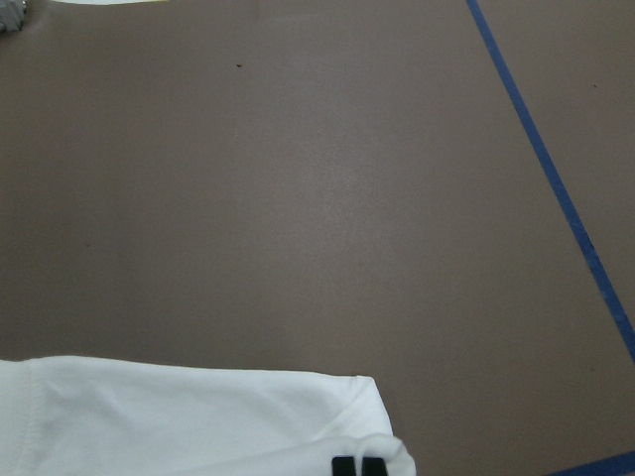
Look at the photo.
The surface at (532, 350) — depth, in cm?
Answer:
Approx. 28.2 centimetres.
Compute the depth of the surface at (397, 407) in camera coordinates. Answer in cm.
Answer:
Approx. 26.1 centimetres.
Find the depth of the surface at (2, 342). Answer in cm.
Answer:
Approx. 25.6 centimetres.
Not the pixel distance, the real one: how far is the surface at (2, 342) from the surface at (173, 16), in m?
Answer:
Approx. 0.273 metres.
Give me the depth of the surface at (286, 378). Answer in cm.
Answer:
Approx. 26.1 centimetres.
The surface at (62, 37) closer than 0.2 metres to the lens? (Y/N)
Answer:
N.
